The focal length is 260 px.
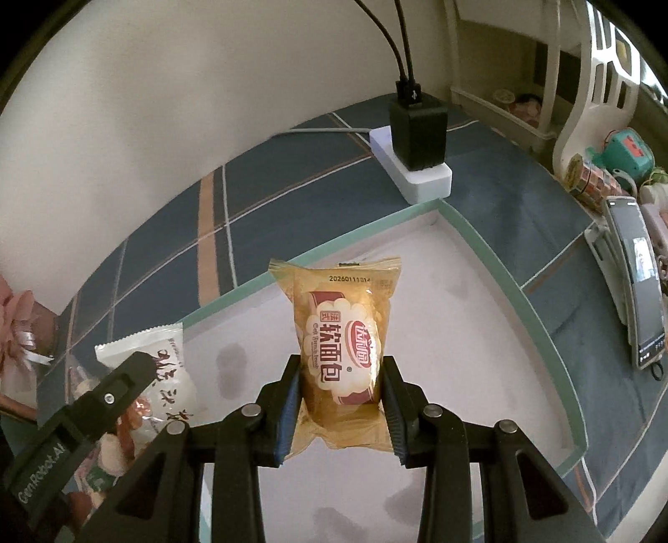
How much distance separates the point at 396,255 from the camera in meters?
0.206

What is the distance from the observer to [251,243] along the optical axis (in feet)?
0.828

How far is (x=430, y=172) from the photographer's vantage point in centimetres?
20.8

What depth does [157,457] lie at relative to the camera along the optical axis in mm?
48

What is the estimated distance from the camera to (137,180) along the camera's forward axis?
29.7 cm

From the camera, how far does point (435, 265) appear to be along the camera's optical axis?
0.194 metres

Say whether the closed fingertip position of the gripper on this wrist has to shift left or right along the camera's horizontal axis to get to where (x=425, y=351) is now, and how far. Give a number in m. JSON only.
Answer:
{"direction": "right", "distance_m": 0.059}

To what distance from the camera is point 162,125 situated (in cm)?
25.6

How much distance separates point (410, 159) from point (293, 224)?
0.130 m

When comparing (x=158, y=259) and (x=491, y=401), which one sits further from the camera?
(x=158, y=259)

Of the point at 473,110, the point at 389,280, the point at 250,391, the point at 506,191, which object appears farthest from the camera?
the point at 473,110

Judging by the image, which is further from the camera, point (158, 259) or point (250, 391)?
point (158, 259)

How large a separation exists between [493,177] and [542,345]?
18.9cm

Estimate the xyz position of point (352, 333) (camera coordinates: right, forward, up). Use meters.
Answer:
(0.006, 0.103, -0.016)

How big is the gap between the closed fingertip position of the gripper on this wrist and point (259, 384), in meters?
0.089

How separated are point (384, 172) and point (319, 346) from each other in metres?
0.229

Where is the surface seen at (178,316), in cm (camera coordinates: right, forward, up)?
(-17.0, 23.6, -2.3)

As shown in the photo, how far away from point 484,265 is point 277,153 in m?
0.311

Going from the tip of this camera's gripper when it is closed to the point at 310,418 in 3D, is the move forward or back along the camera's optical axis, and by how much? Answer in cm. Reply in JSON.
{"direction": "back", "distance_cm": 2.9}

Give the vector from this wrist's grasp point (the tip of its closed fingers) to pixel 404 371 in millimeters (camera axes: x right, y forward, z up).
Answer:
(44, 37, -16)

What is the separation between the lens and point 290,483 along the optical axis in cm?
14.6

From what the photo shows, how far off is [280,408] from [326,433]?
3.3cm

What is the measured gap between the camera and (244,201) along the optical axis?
28.9cm

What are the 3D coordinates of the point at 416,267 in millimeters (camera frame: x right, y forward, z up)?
(62, 198, 21)

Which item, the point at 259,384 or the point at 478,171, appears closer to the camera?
the point at 259,384

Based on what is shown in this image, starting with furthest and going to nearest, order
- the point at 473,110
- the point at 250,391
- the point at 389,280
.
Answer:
the point at 473,110
the point at 250,391
the point at 389,280

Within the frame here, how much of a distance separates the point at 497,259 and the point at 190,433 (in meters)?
0.195
